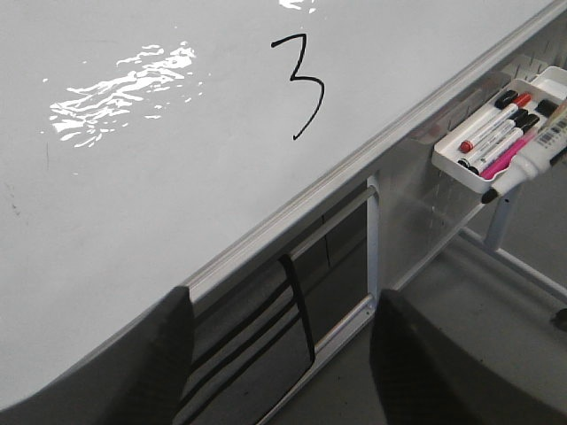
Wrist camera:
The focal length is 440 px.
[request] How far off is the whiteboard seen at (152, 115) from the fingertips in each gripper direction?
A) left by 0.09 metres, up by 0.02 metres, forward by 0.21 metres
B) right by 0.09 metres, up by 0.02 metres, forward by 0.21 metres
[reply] A) left by 0.09 metres, up by 0.02 metres, forward by 0.21 metres
